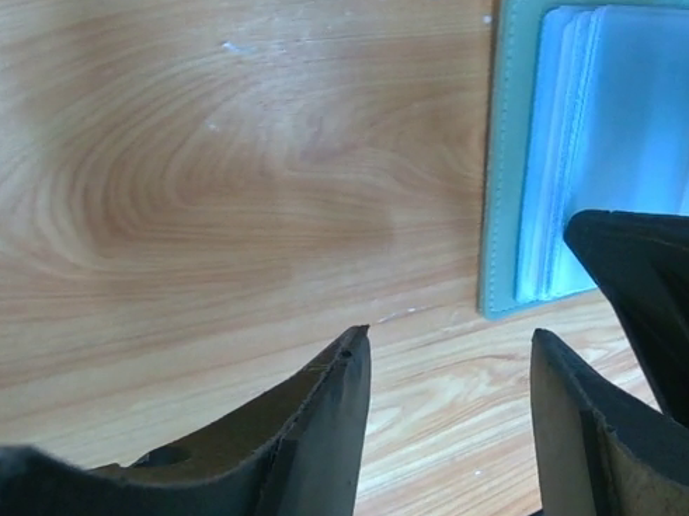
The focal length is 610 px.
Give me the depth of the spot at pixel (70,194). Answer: It's roughly 0.144 meters from the lens.
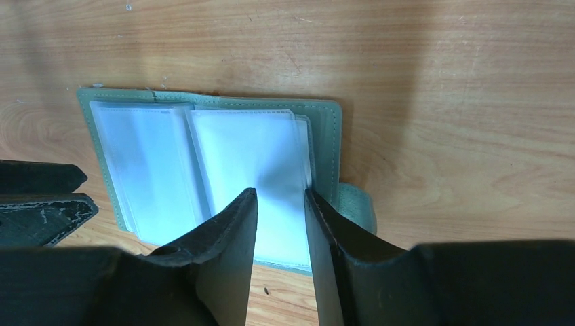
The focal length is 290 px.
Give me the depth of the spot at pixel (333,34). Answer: It's roughly 0.118 meters from the lens.
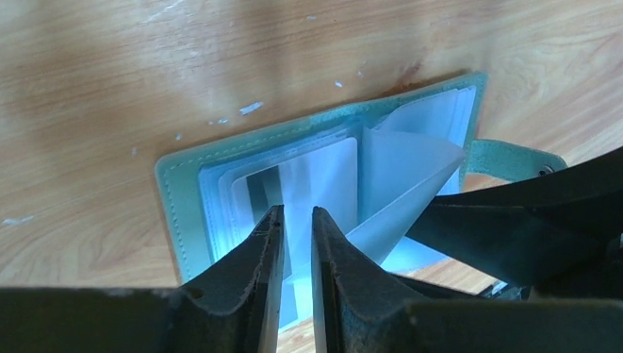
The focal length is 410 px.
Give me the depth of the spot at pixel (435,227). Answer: It's roughly 0.184 meters from the lens.
